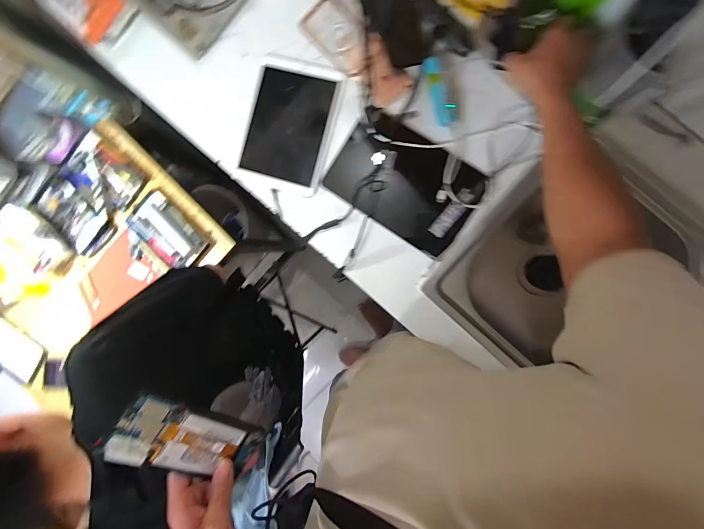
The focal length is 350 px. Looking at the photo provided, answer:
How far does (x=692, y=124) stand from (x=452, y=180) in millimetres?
415

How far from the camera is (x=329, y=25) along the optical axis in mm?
667

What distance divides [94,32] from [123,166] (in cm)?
26.7

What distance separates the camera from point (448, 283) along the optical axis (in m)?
0.67

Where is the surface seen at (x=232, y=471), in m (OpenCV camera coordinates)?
(-0.136, 0.235, 0.394)

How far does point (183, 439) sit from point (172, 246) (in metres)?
0.53

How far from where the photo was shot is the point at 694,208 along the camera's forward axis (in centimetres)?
59.1

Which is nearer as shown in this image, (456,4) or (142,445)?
(142,445)

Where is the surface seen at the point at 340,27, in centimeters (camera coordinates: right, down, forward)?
(-2.3, -46.1, 67.4)

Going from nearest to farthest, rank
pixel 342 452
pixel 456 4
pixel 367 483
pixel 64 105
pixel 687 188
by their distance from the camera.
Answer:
pixel 367 483 < pixel 342 452 < pixel 456 4 < pixel 687 188 < pixel 64 105

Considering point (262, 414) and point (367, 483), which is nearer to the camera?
point (367, 483)

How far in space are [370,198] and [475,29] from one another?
342mm

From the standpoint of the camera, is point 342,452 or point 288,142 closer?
point 342,452

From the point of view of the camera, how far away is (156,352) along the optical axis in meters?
0.60

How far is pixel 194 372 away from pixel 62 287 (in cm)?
47.4

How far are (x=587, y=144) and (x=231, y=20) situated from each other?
656 mm

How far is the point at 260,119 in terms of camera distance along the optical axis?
683mm

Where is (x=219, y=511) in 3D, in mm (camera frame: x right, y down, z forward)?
(-139, 260, 365)

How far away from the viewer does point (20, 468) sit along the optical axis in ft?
1.61

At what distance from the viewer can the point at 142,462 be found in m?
0.35

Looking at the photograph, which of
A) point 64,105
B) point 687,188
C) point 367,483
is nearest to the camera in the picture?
point 367,483

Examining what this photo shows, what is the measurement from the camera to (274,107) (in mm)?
679

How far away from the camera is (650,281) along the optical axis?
30.5 cm
